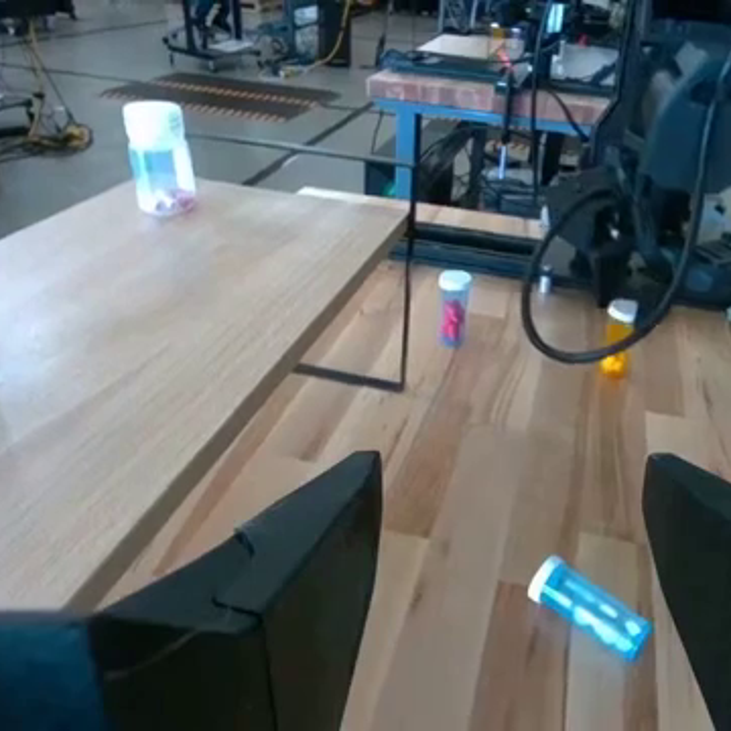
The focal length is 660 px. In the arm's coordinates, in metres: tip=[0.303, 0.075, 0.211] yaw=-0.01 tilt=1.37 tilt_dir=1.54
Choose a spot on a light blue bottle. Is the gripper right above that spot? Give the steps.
Light blue bottle: pixel (563, 589)
Where the gripper would land: below the picture
Error right in the picture ≈ 0.056 m
Error up in the picture ≈ 0.156 m
Picture right, in the arm's axes = (cos(yaw), sin(yaw)) = (cos(-0.01), sin(-0.01)) = (1.000, -0.010)
Picture up, in the arm's axes = (-sin(yaw), cos(yaw)) = (0.010, 1.000)
Move = error right · picture right + error up · picture up = 0.056 · (1.000, -0.010) + 0.156 · (0.010, 1.000) = (0.058, 0.155) m
Target = tip + move = (0.303, 0.075) + (0.058, 0.155) = (0.361, 0.230) m
Distance to move = √(0.058² + 0.155²) = 0.165 m
Lined up (within 0.02 m)? 0.165 ≥ 0.02, so no
